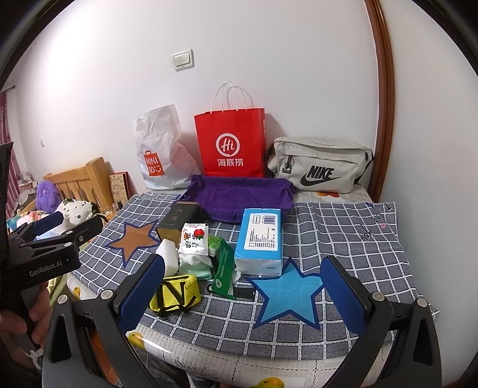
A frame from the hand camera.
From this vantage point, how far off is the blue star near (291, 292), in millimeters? about 304 mm
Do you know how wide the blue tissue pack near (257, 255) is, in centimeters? about 8.8 cm
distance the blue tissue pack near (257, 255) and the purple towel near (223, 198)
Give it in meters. about 0.312 m
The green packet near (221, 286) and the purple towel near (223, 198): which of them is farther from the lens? the purple towel
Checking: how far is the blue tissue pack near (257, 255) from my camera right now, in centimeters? about 32.8 cm
